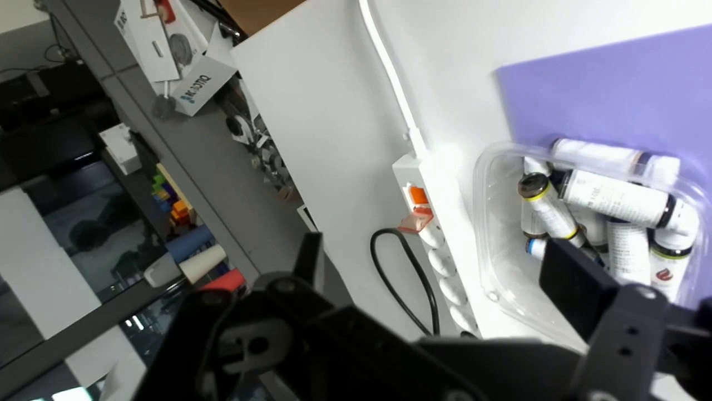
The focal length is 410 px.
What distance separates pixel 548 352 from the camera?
0.094 metres

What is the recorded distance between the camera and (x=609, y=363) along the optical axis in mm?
80

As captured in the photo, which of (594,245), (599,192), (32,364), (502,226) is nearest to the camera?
(599,192)

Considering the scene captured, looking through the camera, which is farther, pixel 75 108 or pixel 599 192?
pixel 75 108

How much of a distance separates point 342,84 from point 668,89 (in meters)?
0.338

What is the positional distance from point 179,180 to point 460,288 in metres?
1.329

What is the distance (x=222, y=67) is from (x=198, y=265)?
0.701 metres

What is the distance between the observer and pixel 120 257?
184.6 cm

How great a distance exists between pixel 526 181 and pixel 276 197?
1.359m

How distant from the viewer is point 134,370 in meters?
1.696

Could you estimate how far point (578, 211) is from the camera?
12.48 inches

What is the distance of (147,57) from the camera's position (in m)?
1.438

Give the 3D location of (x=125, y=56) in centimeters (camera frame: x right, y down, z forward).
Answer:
(-93.3, -58.5, 163.9)

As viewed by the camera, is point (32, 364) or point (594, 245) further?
point (32, 364)

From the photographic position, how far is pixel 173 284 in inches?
69.03

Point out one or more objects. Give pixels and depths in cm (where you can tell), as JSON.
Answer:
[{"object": "purple sheet", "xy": [601, 94], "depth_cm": 28.4}, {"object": "white power strip", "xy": [439, 229], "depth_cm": 44.8}, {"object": "looped black cable", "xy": [376, 262]}]

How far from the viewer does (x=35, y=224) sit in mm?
1748

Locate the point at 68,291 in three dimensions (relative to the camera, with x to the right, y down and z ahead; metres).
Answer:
(-1.206, 0.368, 1.701)
